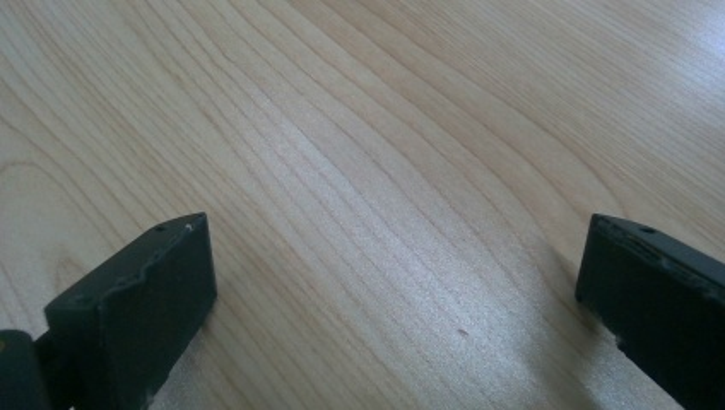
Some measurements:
I want the one farther from the camera, the point at [453, 45] or the point at [472, 233].
point at [453, 45]

please estimate depth for the point at [358, 108]
Answer in meters. Number only.
0.124

Camera-to-point at [110, 214] range? Answer in meters. Number only.
0.107

Estimate how far from the lens the point at [91, 209] is. Answer in meters. Number only.
0.108

Camera-to-point at [170, 120] range? Answer in meters. Number only.
0.123

